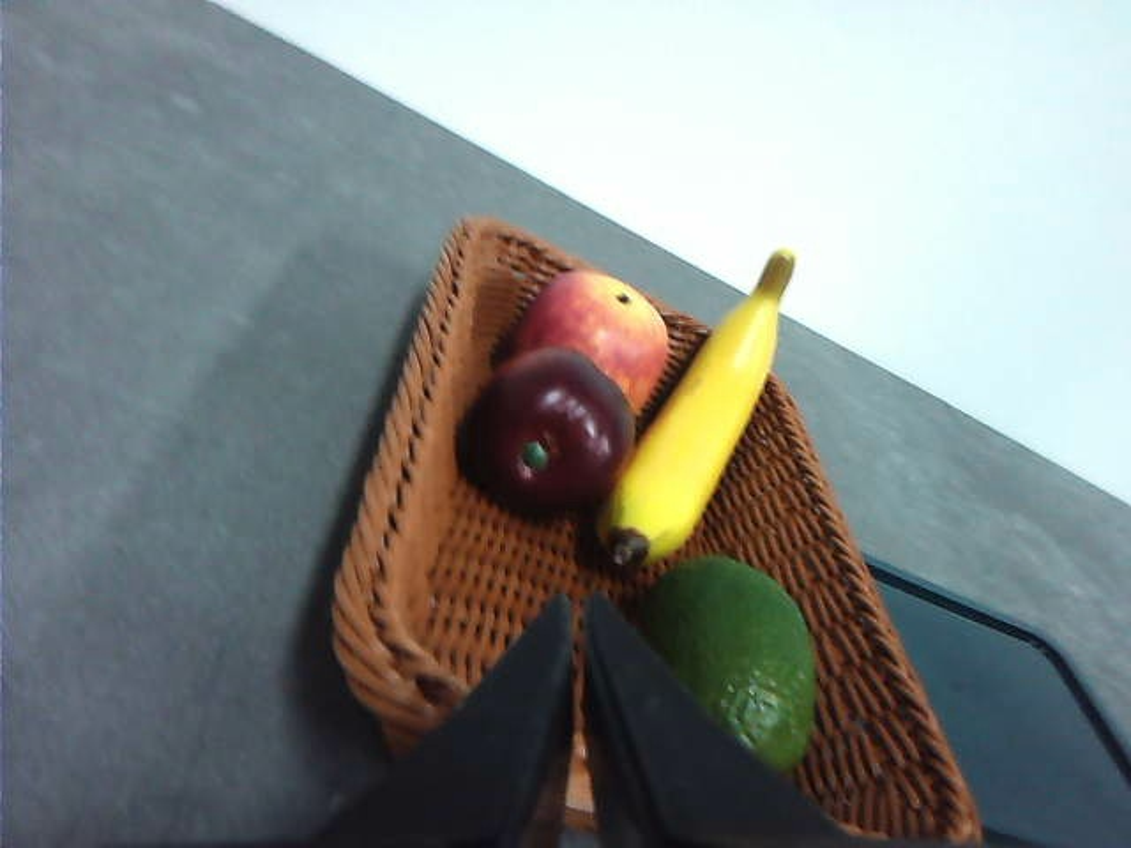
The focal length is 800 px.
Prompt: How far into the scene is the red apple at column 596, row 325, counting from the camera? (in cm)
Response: Roughly 33.9 centimeters

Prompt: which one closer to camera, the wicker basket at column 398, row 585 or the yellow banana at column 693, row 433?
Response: The wicker basket

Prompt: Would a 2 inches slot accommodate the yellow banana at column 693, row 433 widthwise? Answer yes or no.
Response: Yes

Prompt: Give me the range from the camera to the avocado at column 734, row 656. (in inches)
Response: Roughly 9.5 inches

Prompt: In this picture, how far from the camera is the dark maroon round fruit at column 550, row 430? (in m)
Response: Roughly 0.289 meters

